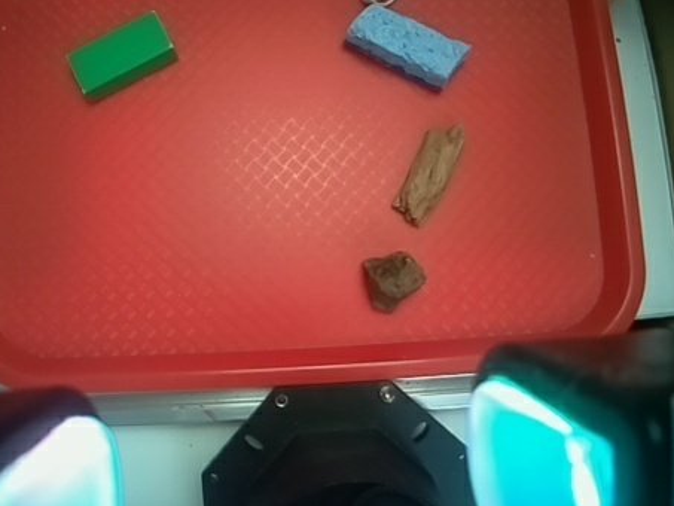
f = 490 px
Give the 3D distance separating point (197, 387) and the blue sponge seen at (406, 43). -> 23.6 cm
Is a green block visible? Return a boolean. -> true
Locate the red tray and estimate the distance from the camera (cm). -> (292, 341), 29.2 cm
